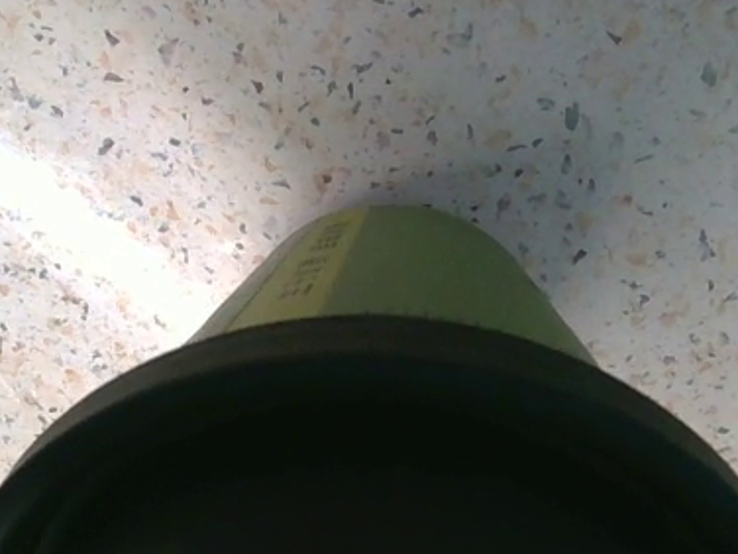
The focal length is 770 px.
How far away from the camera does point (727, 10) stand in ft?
0.499

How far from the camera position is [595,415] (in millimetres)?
63

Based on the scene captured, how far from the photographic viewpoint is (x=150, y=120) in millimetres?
164

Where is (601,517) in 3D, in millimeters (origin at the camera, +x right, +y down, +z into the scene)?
(19, 20, 63)

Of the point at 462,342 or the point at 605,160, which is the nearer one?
the point at 462,342

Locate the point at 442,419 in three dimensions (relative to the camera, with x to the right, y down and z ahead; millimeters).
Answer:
(6, 12, 64)

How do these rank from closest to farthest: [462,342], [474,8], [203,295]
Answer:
[462,342], [474,8], [203,295]

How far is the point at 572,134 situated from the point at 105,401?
0.122 metres

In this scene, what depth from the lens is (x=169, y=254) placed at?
17.3 centimetres

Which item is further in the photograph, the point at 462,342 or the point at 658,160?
the point at 658,160

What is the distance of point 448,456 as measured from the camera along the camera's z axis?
2.45 inches

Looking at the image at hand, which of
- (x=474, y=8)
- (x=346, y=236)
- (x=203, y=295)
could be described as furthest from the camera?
(x=203, y=295)

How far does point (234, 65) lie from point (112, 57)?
25 mm

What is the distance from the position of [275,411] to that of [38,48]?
0.417 feet

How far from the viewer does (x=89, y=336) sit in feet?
0.594

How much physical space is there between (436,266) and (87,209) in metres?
0.092

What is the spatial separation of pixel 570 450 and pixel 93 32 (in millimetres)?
135

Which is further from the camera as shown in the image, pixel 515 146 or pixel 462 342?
pixel 515 146

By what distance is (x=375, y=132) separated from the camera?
0.533ft

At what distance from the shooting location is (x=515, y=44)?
156 millimetres

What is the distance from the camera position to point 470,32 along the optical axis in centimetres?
15.5

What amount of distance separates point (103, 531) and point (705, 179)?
0.462ft

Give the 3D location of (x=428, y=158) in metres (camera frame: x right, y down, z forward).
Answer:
(0.012, -0.024, 0.164)
